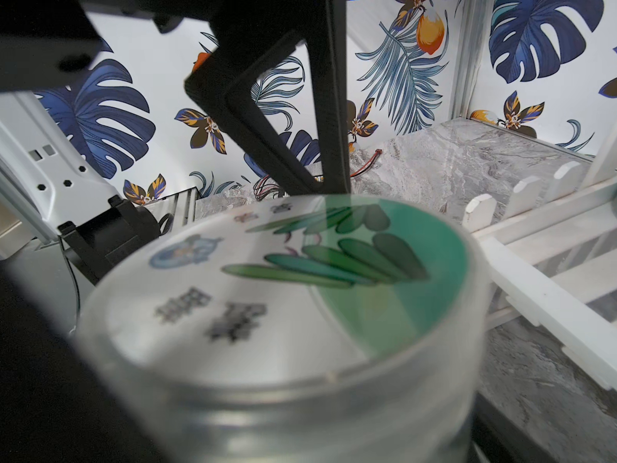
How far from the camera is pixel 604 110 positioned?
1.461 ft

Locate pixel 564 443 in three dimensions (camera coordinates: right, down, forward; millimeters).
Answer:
(201, 154, 202)

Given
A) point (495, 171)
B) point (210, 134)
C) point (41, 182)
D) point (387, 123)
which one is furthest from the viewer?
point (387, 123)

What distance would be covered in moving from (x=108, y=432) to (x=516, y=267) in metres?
0.200

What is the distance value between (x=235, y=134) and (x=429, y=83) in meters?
0.716

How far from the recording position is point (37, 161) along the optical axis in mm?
254

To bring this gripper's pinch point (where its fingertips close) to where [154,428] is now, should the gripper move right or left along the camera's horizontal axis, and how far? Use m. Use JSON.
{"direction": "left", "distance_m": 0.028}

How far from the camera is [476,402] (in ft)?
0.240

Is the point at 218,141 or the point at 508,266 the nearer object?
the point at 508,266

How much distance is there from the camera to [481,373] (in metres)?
0.245

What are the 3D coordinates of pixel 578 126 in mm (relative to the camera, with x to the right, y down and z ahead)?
(523, -190, 486)

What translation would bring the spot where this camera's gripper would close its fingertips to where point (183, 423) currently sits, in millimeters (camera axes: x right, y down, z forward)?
(-22, -22, -56)

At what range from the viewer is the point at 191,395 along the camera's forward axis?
0.039m

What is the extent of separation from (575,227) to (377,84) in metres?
0.546

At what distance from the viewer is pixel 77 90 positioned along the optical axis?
45.7 cm

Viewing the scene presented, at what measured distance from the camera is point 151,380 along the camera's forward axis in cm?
4.2

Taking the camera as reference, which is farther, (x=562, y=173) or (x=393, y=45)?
(x=393, y=45)

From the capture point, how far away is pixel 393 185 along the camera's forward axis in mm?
498

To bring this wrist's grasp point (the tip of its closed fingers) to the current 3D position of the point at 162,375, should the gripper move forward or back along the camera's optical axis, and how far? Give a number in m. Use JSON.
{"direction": "back", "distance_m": 0.055}

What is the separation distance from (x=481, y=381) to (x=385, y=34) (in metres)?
0.628

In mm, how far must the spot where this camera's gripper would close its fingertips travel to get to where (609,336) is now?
141

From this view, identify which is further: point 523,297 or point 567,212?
point 567,212

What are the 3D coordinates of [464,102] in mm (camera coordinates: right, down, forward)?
(419, -325, 681)

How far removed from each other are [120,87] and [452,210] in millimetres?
617

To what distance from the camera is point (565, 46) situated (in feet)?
1.523

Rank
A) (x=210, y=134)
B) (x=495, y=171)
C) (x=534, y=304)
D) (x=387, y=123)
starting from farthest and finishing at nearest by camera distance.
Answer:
(x=387, y=123), (x=210, y=134), (x=495, y=171), (x=534, y=304)

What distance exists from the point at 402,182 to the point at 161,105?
1.601 ft
